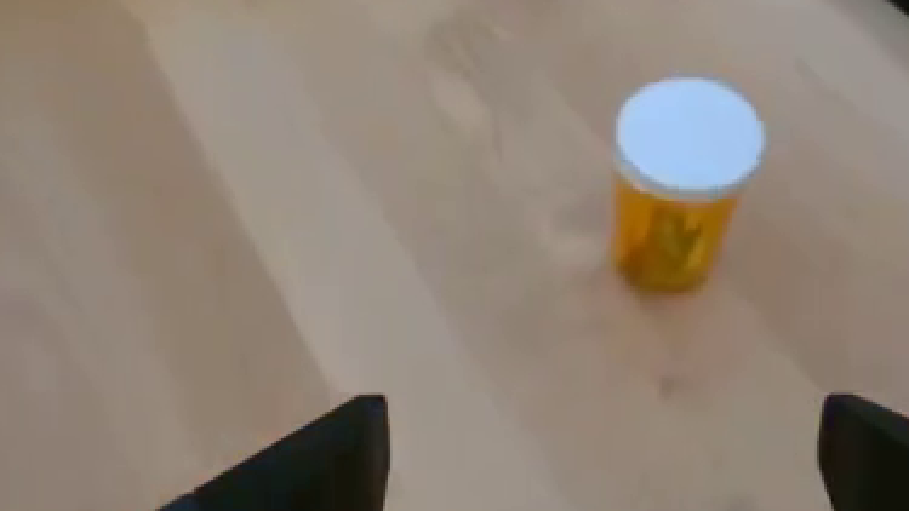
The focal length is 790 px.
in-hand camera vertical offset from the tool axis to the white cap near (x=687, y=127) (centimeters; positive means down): -2
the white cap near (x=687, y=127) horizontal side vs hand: right
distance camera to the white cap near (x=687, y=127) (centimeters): 24
